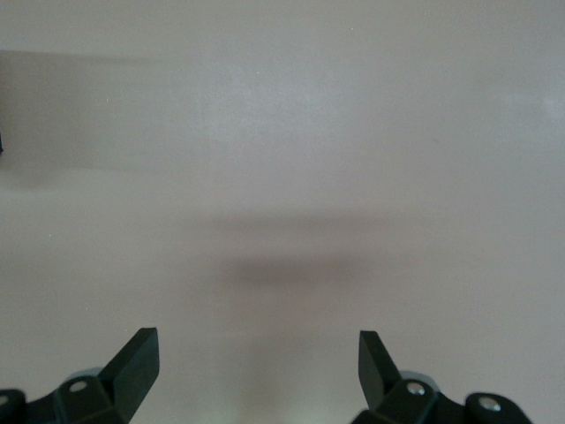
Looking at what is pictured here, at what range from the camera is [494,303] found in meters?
0.611

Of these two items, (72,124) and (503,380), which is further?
(503,380)

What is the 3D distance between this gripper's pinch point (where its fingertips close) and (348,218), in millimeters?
435

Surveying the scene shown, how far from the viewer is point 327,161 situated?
56.4 centimetres

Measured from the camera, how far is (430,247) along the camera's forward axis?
59.1cm

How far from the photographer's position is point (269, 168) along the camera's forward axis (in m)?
0.563

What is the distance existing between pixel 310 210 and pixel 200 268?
0.212 metres

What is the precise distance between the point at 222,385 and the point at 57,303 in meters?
0.324

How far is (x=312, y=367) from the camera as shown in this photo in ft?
2.038

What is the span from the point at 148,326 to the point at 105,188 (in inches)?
9.85

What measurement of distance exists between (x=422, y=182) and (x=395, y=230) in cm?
9.1

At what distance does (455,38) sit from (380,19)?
12.4 centimetres

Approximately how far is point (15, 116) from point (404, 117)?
62.6 centimetres

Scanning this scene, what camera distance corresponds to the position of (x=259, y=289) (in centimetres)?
59.5

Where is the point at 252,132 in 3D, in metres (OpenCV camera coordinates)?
(-0.053, -0.130, 0.553)

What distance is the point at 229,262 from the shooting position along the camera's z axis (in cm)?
58.6

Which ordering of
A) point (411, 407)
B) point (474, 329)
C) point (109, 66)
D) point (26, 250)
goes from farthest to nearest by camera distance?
point (474, 329) > point (26, 250) > point (109, 66) > point (411, 407)

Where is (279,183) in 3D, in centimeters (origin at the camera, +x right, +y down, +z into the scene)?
(-0.9, -5.0, 56.7)

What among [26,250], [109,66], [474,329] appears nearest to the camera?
[109,66]

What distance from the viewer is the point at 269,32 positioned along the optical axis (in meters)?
0.529

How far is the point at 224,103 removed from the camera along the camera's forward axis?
1.787 feet

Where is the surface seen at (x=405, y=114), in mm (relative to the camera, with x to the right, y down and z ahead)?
(197, -161, 554)

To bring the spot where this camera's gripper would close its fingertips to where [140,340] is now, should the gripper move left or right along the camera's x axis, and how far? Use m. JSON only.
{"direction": "left", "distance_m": 0.048}

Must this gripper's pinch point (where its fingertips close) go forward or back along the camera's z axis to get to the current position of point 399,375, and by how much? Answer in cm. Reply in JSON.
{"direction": "back", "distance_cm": 4.8}

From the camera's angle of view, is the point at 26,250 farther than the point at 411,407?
Yes

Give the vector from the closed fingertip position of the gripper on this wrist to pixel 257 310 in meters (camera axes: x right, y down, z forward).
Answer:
(-0.037, 0.111, 0.437)

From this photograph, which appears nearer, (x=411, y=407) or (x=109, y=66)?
(x=411, y=407)
